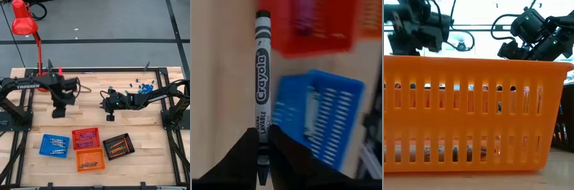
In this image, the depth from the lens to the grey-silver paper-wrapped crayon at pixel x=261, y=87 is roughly 9.8 cm.
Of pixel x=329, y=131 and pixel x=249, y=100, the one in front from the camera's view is pixel x=249, y=100.
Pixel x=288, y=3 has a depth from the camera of 25.7 cm.
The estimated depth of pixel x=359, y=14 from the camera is 25.8 cm.
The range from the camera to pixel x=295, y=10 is 26.6 cm.
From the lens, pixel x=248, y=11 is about 22.8 cm away.
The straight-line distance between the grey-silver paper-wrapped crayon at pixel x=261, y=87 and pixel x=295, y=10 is 19.7 cm.
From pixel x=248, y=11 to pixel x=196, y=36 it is 6.8 cm.
